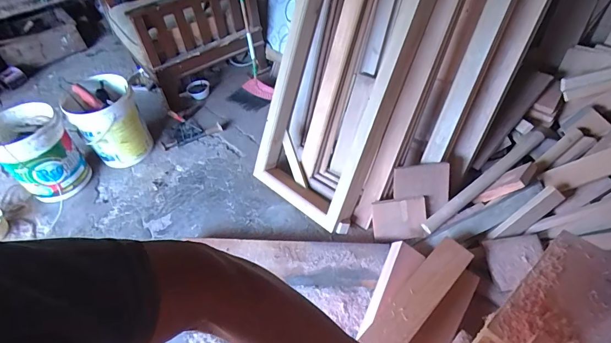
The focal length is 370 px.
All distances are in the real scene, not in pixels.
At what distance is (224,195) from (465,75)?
3.661 ft

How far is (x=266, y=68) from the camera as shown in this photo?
230.6 centimetres

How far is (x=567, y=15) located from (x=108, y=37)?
8.429ft

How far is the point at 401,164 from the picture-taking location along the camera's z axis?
1.440 meters

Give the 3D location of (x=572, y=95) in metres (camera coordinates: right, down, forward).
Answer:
(1.054, -0.301, 1.463)

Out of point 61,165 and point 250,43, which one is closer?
point 61,165

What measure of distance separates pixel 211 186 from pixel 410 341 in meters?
1.085

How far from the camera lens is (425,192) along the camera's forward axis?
4.657 ft

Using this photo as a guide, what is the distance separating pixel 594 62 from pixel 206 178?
67.78 inches

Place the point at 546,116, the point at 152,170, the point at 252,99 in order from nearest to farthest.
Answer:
the point at 546,116, the point at 152,170, the point at 252,99

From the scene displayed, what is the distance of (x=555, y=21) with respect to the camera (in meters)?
1.601

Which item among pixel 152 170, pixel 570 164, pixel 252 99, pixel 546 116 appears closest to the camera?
pixel 570 164

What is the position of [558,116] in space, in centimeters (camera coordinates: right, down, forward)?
(102.5, -22.2, 150.0)

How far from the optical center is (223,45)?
210.1 cm

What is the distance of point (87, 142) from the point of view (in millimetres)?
1723

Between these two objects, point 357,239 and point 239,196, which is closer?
point 357,239

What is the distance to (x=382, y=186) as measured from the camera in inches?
57.35

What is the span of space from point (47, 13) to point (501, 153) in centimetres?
260.1

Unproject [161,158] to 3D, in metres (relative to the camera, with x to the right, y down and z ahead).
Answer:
(-0.724, -0.068, 1.862)

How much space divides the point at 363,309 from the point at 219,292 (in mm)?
1136

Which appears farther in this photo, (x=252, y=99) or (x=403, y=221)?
(x=252, y=99)

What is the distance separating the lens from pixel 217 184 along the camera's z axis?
1753mm

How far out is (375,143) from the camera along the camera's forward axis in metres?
1.365
